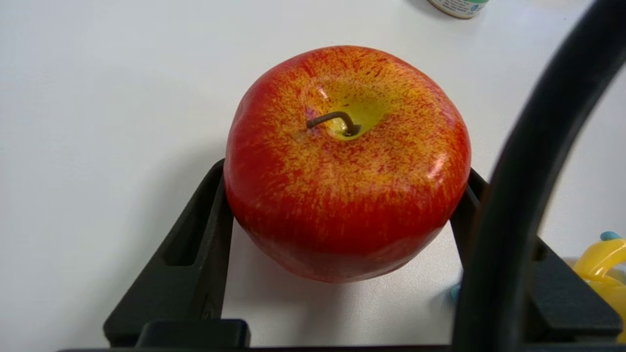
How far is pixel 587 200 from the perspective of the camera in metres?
0.201

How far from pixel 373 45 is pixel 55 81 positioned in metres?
0.175

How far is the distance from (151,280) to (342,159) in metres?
0.051

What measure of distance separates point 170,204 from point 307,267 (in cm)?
8.0

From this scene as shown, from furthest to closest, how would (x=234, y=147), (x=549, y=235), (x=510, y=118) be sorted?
(x=510, y=118) > (x=549, y=235) > (x=234, y=147)

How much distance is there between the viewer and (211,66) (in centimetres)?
16.8

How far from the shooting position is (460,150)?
8.1 cm

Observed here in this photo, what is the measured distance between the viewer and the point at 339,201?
0.072m

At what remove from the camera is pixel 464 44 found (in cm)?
23.2

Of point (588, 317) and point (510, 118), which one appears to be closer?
point (588, 317)

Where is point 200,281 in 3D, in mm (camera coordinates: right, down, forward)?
(-26, 23, 70)

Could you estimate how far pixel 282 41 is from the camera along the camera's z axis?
0.614 feet

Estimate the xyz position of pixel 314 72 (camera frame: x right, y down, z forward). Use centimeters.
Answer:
(-0.1, -3.1, 9.1)

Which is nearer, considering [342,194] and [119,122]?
[342,194]

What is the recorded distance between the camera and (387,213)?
72 millimetres

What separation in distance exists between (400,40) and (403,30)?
1.1 cm

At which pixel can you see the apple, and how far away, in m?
[345, 161], 0.076 m

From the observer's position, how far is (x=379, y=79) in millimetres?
89
